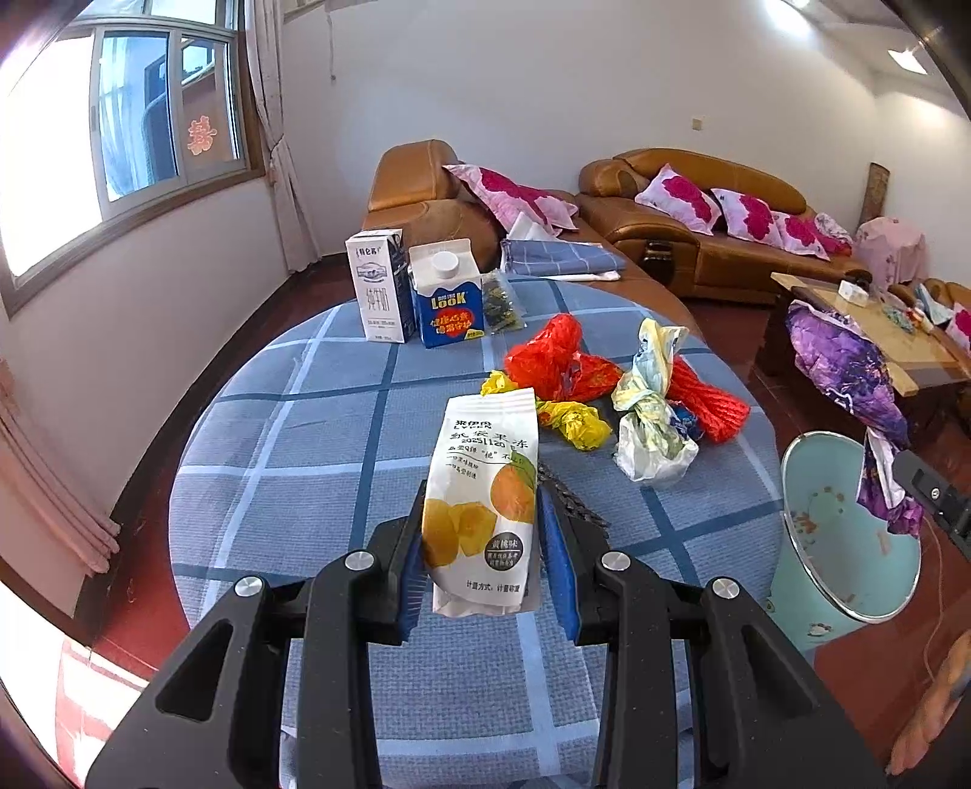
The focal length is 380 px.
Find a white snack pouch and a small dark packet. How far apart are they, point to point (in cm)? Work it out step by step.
White snack pouch: pixel (483, 486), depth ≈ 10.8 cm
Small dark packet: pixel (501, 301), depth ≈ 45.7 cm
Offset in the image plane ≈ 14.9 cm
Depth offset = 45.7 - 10.8 = 34.9 cm
Total distance = √(offset in the image plane² + depth offset²) = √(14.9² + 34.9²) = 37.9 cm
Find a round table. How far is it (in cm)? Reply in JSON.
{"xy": [292, 462], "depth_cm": 28.7}
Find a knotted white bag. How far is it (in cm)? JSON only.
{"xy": [650, 413], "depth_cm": 25.6}
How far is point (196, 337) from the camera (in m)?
1.321
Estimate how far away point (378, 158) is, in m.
2.043
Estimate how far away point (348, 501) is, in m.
0.259
